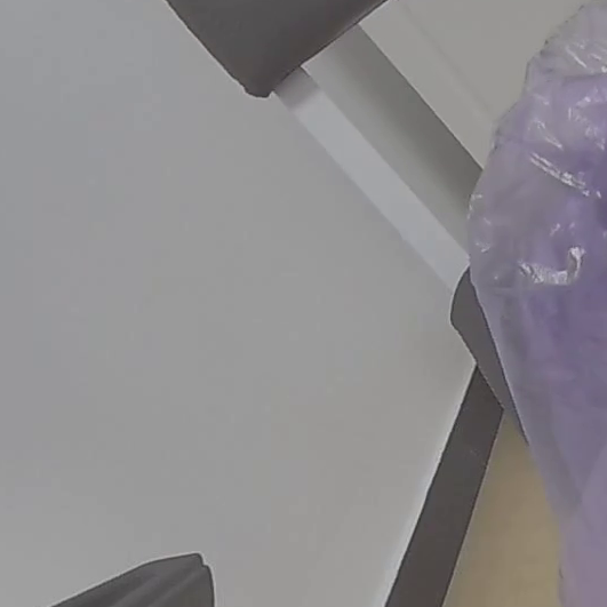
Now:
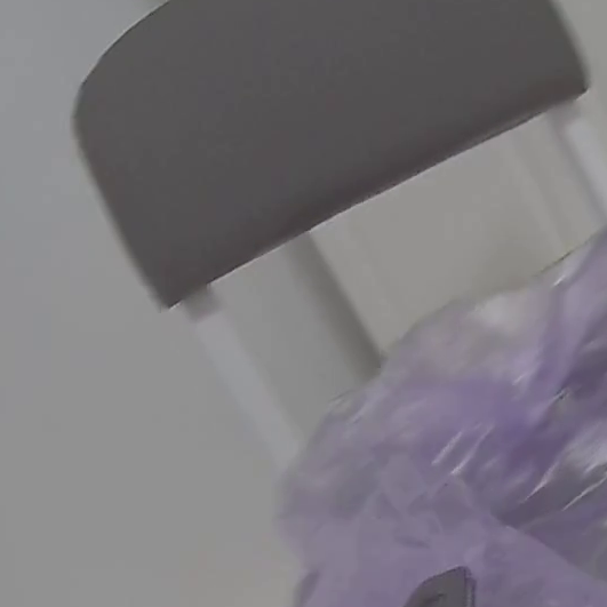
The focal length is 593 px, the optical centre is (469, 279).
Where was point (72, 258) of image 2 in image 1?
[145, 133]
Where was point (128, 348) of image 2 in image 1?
[221, 210]
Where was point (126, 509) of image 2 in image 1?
[251, 368]
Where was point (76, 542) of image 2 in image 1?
[206, 410]
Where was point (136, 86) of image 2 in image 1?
out of view
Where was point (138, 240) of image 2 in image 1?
[217, 31]
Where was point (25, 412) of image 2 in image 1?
[130, 290]
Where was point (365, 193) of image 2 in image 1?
out of view
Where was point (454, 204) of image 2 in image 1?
out of view
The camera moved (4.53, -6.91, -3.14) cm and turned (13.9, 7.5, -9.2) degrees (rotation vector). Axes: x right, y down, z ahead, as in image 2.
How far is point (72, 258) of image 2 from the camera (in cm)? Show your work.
In image 1: (145, 133)
Lens distortion: too large to triangulate
Estimated depth ≈ 72.2 cm
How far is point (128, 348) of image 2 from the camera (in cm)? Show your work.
In image 1: (221, 210)
Lens distortion: too large to triangulate
Estimated depth ≈ 75.9 cm
